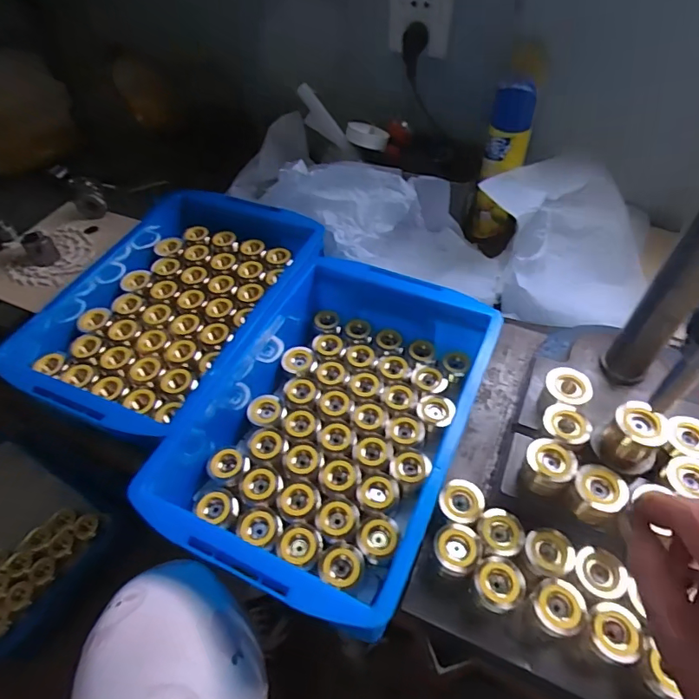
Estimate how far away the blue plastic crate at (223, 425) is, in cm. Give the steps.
Endpoints: (386, 271), (256, 589)
Real size ≈ 35.8 cm
Size in pixels = √((386 - 256)² + (589 - 271)²) = 344 px
Focal length ≈ 480 px
Distance from the camera = focal length × real size / size in pixels = 480 × 35.8 / 344 = 50.0 cm
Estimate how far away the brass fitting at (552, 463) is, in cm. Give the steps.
Endpoints: (548, 438), (548, 496)
Real size ≈ 5.1 cm
Size in pixels = 496 - 438 = 58 px
Distance from the camera = focal length × real size / size in pixels = 480 × 5.1 / 58 = 42.2 cm
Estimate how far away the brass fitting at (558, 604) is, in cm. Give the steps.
Endpoints: (557, 578), (557, 638)
Real size ≈ 4.9 cm
Size in pixels = 638 - 578 = 60 px
Distance from the camera = focal length × real size / size in pixels = 480 × 4.9 / 60 = 39.2 cm
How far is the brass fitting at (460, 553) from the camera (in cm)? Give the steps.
Endpoints: (457, 523), (457, 576)
Real size ≈ 4.7 cm
Size in pixels = 576 - 523 = 53 px
Distance from the camera = focal length × real size / size in pixels = 480 × 4.7 / 53 = 42.6 cm
